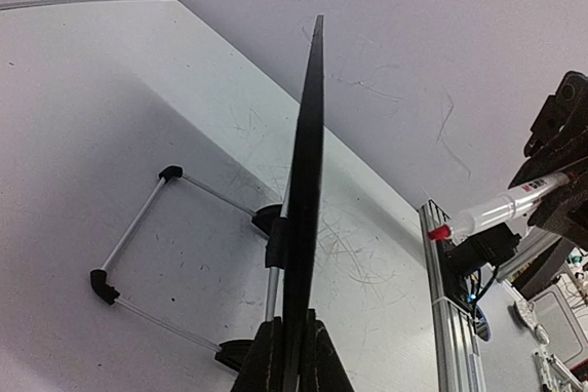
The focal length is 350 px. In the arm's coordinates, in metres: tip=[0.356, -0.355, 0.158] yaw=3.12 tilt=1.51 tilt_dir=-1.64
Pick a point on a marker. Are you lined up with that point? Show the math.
Marker: at (521, 199)
Going straight down, the gripper lands: below the picture
Offset right in the picture ~ 0.041 m
Offset up in the picture ~ 0.022 m
Picture right, in the arm's axes = (cos(yaw), sin(yaw)) = (cos(3.12), sin(3.12)) = (-1.000, 0.022)
Picture up, in the arm's axes = (-sin(yaw), cos(yaw)) = (-0.022, -1.000)
Move = offset right * picture right + offset up * picture up = 0.041 * (-1.000, 0.022) + 0.022 * (-0.022, -1.000) = (-0.041, -0.021) m
Goal = tip + move = (0.356, -0.355) + (-0.041, -0.021) = (0.315, -0.376) m
Distance to move = sqrt((-0.041)**2 + (-0.021)**2) = 0.046 m
Lined up (within 0.02 m)? 0.046 >= 0.02, so no
